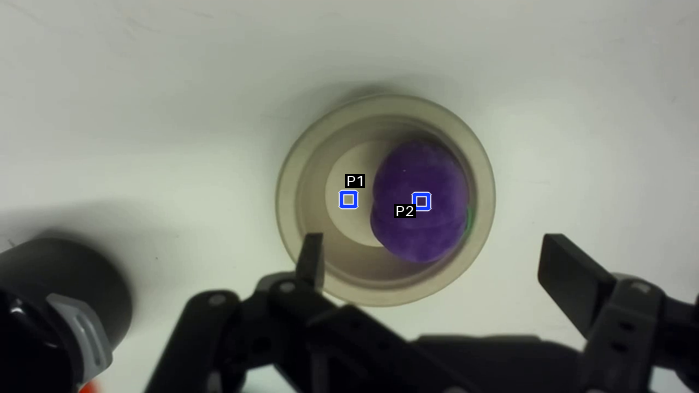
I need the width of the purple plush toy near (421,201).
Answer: 6.4 cm
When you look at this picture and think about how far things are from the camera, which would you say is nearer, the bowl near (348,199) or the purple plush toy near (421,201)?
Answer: the purple plush toy
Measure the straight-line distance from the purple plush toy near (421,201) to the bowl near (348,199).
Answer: 7.6 cm
